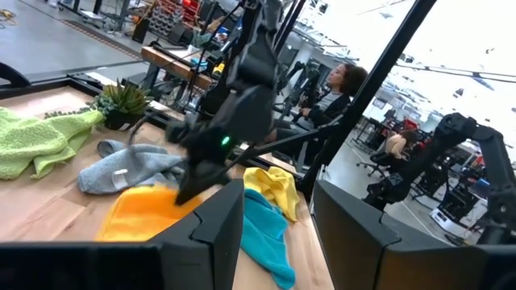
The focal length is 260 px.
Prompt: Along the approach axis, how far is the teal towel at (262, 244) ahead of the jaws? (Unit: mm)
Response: 300

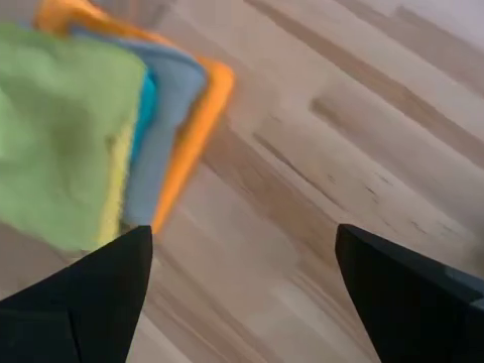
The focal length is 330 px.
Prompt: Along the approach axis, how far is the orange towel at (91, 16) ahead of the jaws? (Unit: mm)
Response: 210

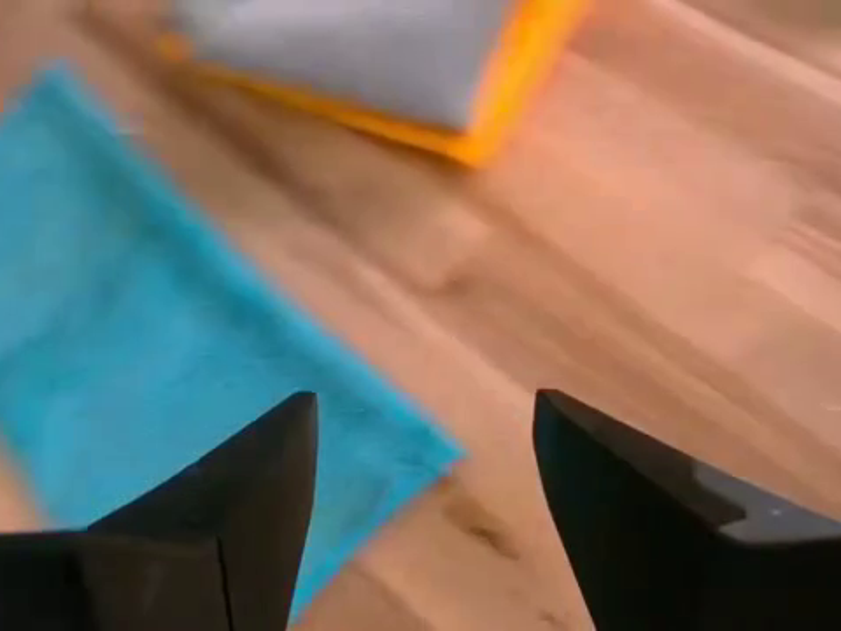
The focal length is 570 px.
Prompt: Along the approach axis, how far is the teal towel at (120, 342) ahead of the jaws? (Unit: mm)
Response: 146

